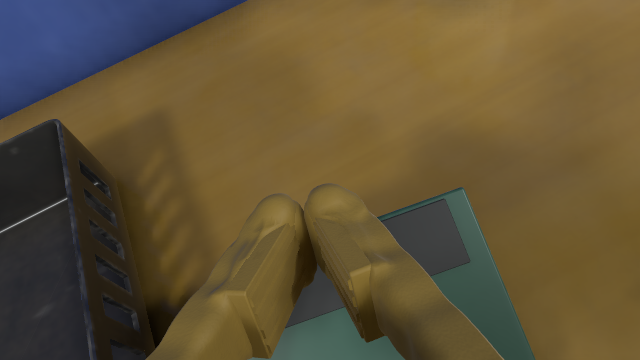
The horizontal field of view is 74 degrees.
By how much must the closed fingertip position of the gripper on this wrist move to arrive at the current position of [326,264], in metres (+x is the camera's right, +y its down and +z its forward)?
(0.005, 0.009, -0.014)

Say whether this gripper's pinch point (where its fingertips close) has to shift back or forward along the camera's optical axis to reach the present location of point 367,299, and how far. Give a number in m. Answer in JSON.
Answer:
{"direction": "back", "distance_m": 0.038}

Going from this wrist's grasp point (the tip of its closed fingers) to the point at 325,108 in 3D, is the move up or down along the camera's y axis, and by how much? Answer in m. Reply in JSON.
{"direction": "up", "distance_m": 0.067}

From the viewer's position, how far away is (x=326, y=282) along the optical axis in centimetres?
16.4

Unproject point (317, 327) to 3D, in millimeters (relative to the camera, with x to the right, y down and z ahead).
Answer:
(-1, 56, 163)

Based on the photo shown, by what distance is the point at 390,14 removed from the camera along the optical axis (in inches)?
13.84

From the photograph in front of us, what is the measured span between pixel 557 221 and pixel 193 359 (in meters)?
0.217

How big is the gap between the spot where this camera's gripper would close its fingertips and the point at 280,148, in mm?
172

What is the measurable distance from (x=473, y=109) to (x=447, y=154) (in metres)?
0.040

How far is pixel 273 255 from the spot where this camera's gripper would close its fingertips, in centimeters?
2.8

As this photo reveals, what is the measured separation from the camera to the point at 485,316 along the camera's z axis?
0.159 metres

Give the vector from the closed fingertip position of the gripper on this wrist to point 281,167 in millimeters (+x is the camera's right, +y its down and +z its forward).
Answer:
(-24, -23, 157)

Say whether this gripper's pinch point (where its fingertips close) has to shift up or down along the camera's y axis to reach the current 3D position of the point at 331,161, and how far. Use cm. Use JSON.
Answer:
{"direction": "up", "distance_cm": 2.7}

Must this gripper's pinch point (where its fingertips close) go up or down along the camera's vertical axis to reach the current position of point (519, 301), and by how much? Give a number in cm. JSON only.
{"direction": "down", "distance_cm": 4.7}

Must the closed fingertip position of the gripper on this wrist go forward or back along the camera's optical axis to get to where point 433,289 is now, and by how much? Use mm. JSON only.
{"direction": "back", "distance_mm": 49}

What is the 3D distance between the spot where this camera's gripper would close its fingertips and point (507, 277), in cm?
14.1

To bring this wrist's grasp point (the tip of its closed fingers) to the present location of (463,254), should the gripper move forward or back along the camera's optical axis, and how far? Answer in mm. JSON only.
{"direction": "forward", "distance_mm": 27}

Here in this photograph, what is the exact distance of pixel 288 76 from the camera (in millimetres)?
337

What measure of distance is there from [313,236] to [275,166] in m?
0.175

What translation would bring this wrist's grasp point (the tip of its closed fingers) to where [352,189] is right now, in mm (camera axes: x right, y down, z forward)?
(23, -9, 137)
